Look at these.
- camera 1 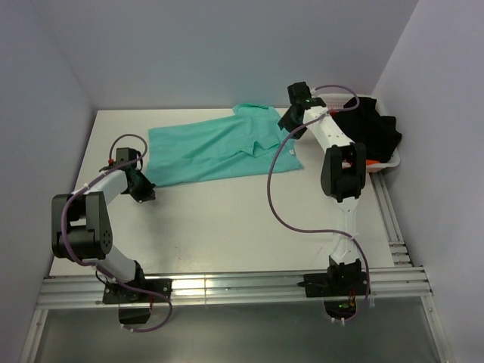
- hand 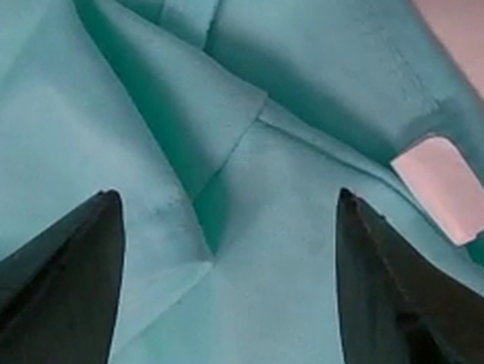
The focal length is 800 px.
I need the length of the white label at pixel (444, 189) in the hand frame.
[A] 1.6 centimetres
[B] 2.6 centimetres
[B] 2.6 centimetres
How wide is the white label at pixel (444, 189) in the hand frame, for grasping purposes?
1.4 centimetres
